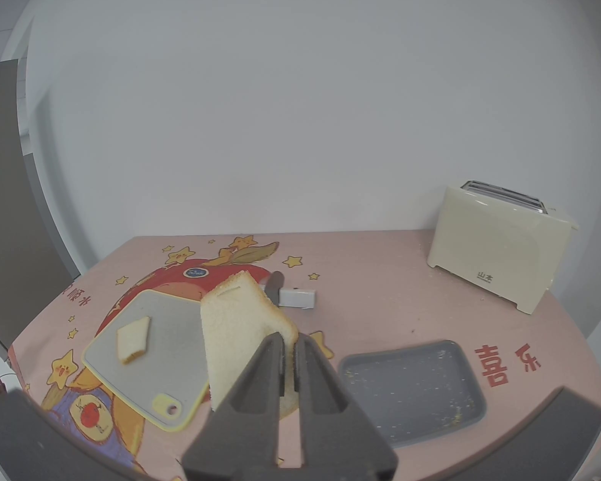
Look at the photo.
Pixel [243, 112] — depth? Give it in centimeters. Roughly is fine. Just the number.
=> 39
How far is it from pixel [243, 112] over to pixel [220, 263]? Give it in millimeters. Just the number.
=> 353
